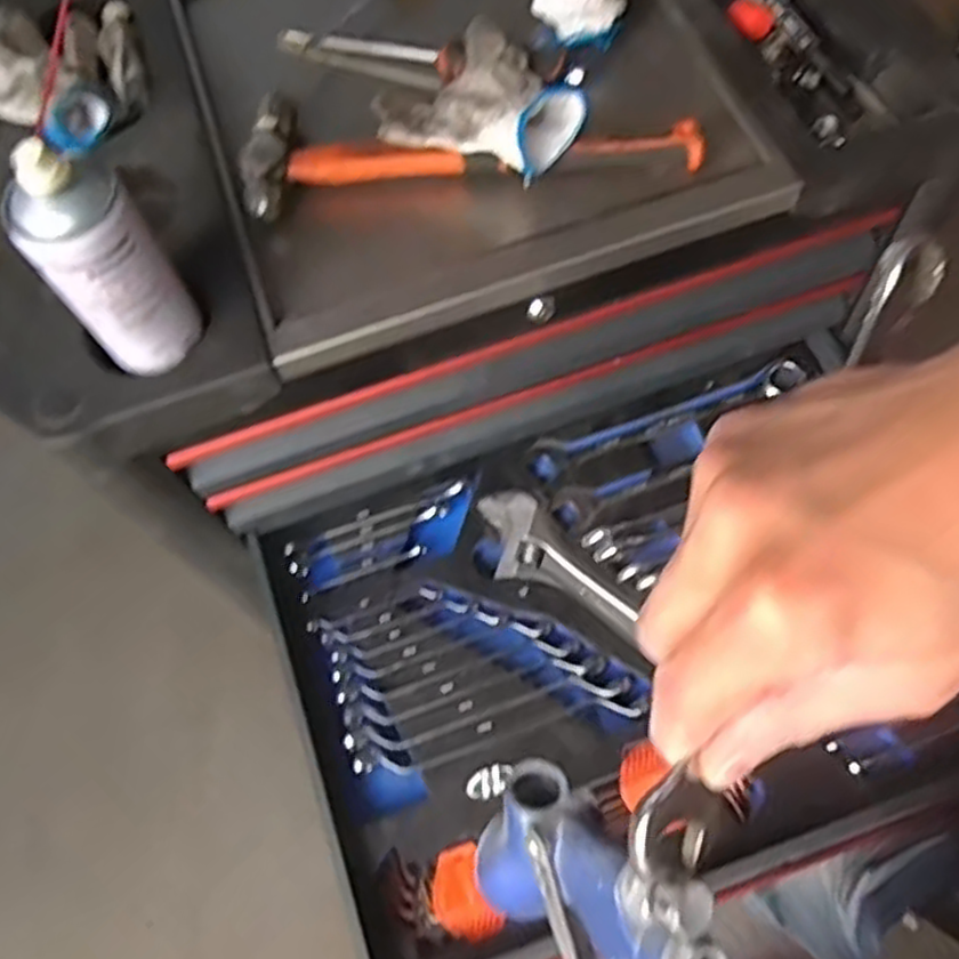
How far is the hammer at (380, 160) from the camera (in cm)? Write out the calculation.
Edges: (239, 175), (700, 124)
True size parallel to the image plane ≈ 33.7 cm
Apparent size = √((700 − 239)² + (175 − 124)²) = 464 px
Focal length ≈ 840 px
Distance from the camera = focal length × true size ÷ apparent size = 840 × 33.7 ÷ 464 = 61.0 cm
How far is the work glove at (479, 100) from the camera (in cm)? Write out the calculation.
Edges: (372, 102), (587, 107)
True size parallel to the image plane ≈ 15.5 cm
Apparent size = √((587 − 372)² + (107 − 102)²) = 215 px
Distance from the camera = focal length × true size ÷ apparent size = 840 × 15.5 ÷ 215 = 60.6 cm
